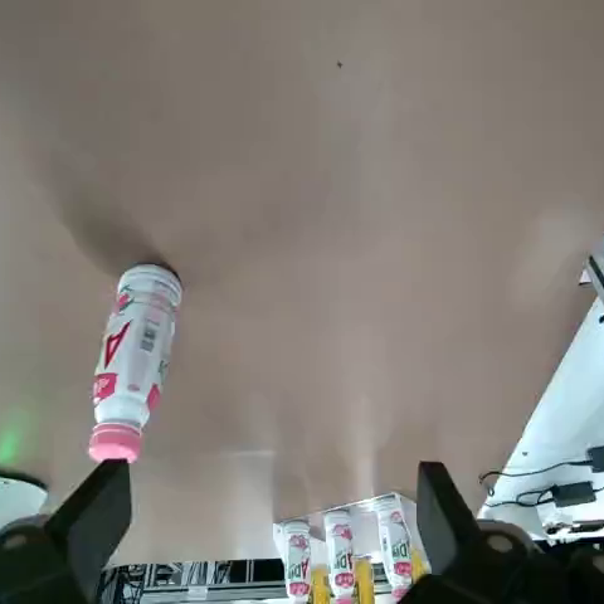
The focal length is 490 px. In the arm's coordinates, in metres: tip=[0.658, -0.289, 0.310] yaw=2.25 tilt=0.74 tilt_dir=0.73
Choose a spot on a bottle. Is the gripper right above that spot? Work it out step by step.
Bottle: at (137, 342)
Where the gripper would land: (273, 56)
Offset right in the image ≈ -0.140 m
Offset up in the image ≈ -0.211 m
Image right, in the arm's axes = (cos(yaw), sin(yaw)) = (cos(2.25), sin(2.25)) = (-0.628, 0.778)
Image up, in the arm's axes = (-sin(yaw), cos(yaw)) = (-0.778, -0.628)
Move = offset right · image right + offset up · image up = -0.140 · (-0.628, 0.778) + (-0.211) · (-0.778, -0.628) = (0.252, 0.024) m
Goal = tip + move = (0.658, -0.289) + (0.252, 0.024) = (0.910, -0.265) m
Length of the move = √(0.252² + 0.024²) = 0.253 m
Lined up (within 0.02 m)? 0.253 ≥ 0.02, so no
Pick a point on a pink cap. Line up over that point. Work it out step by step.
Pink cap: at (115, 441)
Where the gripper would land: (273, 56)
Offset right in the image ≈ -0.147 m
Offset up in the image ≈ -0.223 m
Image right, in the arm's axes = (cos(yaw), sin(yaw)) = (cos(2.25), sin(2.25)) = (-0.628, 0.778)
Image up, in the arm's axes = (-sin(yaw), cos(yaw)) = (-0.778, -0.628)
Move = offset right · image right + offset up · image up = -0.147 · (-0.628, 0.778) + (-0.223) · (-0.778, -0.628) = (0.266, 0.026) m
Goal = tip + move = (0.658, -0.289) + (0.266, 0.026) = (0.924, -0.263) m
Length of the move = √(0.266² + 0.026²) = 0.267 m
Lined up before the move (within 0.02 m)? 0.267 ≥ 0.02, so no
